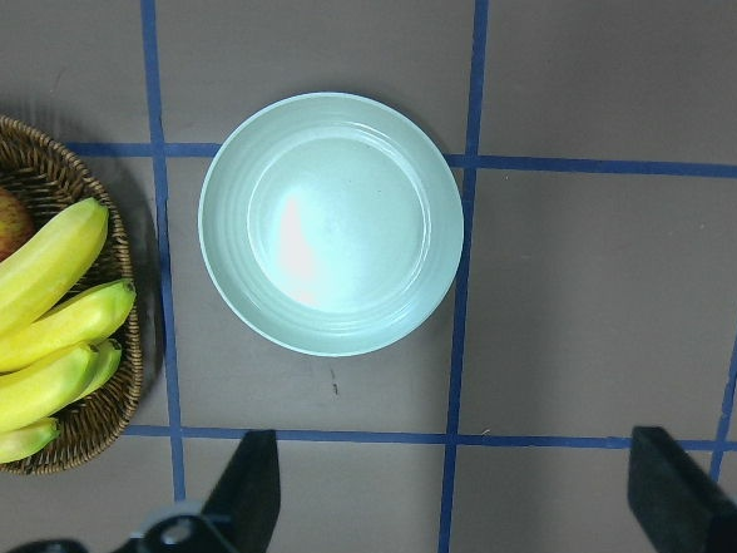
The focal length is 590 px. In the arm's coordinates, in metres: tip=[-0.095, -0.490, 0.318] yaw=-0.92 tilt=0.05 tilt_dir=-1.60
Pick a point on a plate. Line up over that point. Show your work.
Plate: pixel (330, 213)
Spot straight below the gripper: (419, 256)
Gap right in the picture ≈ -0.068 m
Gap up in the picture ≈ 0.034 m
Picture right, in the arm's axes = (cos(yaw), sin(yaw)) = (cos(-0.92), sin(-0.92)) = (0.606, -0.796)
Picture up, in the arm's axes = (-sin(yaw), cos(yaw)) = (0.796, 0.606)
Move = gap right × picture right + gap up × picture up = -0.068 × (0.606, -0.796) + 0.034 × (0.796, 0.606) = (-0.014, 0.075) m
Goal = tip + move = (-0.095, -0.490) + (-0.014, 0.075) = (-0.109, -0.415) m
Distance to move = √((-0.014)² + 0.075²) = 0.076 m
Lined up already (within 0.02 m)? 0.076 ≥ 0.02, so no
